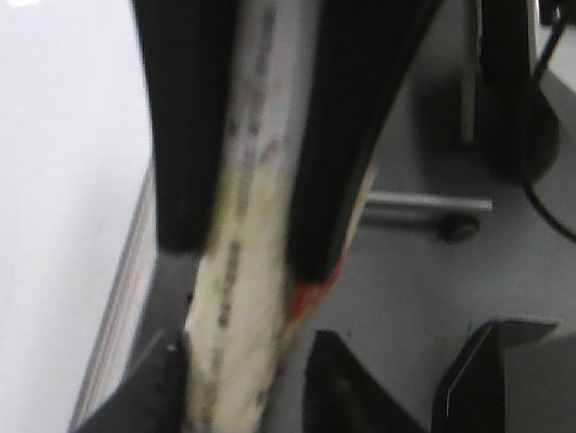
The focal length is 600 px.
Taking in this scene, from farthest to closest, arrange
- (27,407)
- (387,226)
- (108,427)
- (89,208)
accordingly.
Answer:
(387,226) > (89,208) > (27,407) > (108,427)

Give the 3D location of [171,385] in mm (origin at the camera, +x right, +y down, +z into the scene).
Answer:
(-17, 25, 90)

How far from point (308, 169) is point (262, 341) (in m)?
0.028

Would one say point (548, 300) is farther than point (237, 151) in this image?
Yes

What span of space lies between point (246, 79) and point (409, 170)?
3.890ft

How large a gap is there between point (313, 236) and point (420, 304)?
106.4 centimetres

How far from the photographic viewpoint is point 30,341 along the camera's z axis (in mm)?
259

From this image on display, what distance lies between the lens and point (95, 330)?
27.9 centimetres

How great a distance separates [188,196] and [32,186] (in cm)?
20.7

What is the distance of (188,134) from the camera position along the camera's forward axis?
0.090 metres

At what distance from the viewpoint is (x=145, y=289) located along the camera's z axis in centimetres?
29.3

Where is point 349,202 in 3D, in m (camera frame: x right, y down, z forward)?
(0.009, -0.002, 0.092)

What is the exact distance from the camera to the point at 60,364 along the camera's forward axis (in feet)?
0.871

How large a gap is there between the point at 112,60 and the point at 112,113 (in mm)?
31

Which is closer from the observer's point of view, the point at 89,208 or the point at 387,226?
the point at 89,208

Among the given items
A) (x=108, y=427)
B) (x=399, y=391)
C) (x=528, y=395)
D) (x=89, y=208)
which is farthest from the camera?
(x=399, y=391)

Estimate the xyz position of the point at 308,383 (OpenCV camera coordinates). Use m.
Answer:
(0.004, 0.030, 0.109)

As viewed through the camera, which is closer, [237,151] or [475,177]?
[237,151]

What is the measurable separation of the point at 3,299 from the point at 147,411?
0.202 m

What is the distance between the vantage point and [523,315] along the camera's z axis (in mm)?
1089

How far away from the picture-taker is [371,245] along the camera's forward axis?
3.889 feet

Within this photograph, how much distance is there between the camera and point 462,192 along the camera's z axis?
47.47 inches

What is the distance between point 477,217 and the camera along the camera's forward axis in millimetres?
1166
